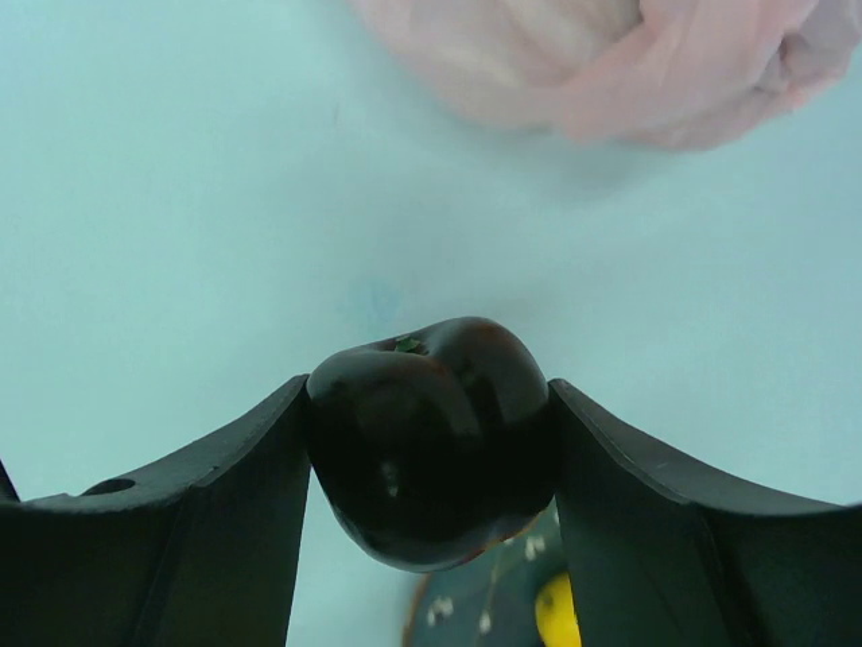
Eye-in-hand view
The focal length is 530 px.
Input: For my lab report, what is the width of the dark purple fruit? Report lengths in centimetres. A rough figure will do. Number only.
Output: 6
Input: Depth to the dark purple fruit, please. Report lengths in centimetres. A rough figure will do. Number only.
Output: 11
